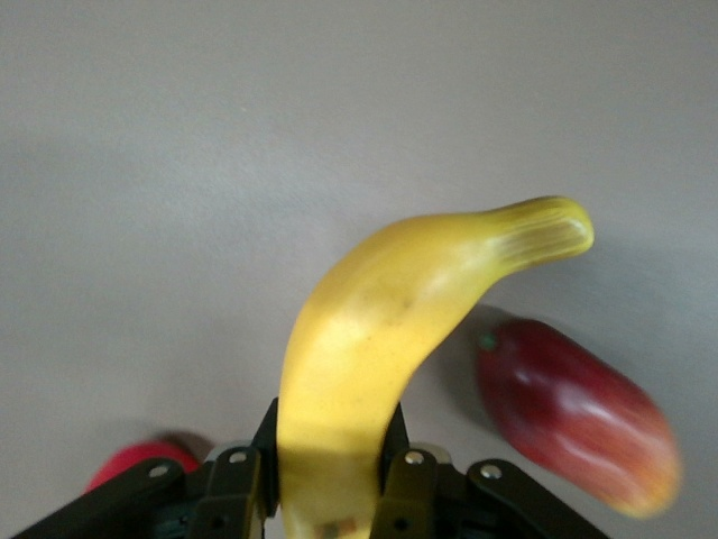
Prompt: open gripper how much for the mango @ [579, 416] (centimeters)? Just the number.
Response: 5.9

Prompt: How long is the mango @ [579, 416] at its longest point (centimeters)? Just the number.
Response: 11.6

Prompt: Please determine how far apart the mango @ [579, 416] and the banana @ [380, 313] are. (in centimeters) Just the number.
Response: 13.7

